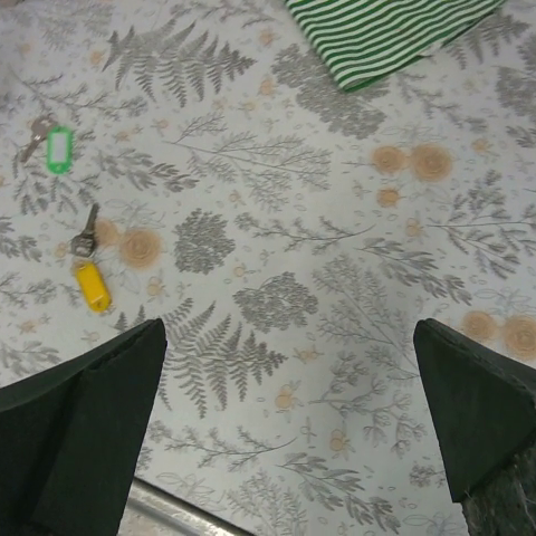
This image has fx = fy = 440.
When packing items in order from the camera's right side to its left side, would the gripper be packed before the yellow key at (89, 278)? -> Yes.
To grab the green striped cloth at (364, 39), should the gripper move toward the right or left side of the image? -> Right.
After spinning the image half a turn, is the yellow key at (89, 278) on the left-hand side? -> No.
